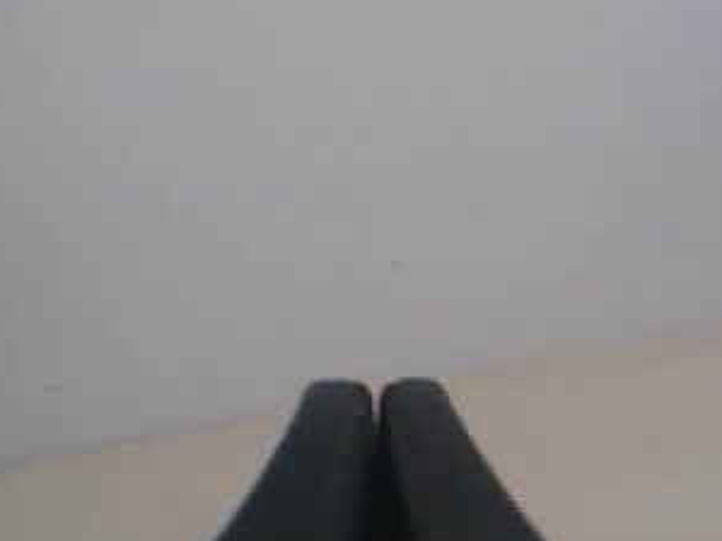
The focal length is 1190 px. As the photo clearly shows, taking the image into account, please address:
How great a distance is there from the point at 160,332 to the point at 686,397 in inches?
11.80

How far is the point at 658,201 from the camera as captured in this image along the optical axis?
2.264ft

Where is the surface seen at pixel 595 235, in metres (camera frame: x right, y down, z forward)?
(0.137, -0.021, 0.697)

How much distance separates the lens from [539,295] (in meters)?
0.71

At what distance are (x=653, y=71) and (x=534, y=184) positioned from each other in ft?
0.30

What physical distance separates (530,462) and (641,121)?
19.9 centimetres

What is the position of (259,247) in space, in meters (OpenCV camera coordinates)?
(-0.058, -0.013, 0.687)

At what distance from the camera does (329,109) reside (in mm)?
654

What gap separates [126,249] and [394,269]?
0.15 metres

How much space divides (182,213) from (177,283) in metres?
0.04

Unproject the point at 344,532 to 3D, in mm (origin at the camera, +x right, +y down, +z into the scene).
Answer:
(-1, 19, 90)

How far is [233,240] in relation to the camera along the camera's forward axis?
0.68 metres

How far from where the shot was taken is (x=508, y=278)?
70.6 centimetres

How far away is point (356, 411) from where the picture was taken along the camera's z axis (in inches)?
4.31

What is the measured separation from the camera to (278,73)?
0.64 m

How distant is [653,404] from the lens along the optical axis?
0.67 metres

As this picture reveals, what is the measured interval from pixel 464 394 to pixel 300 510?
627mm

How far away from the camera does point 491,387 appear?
0.72 meters
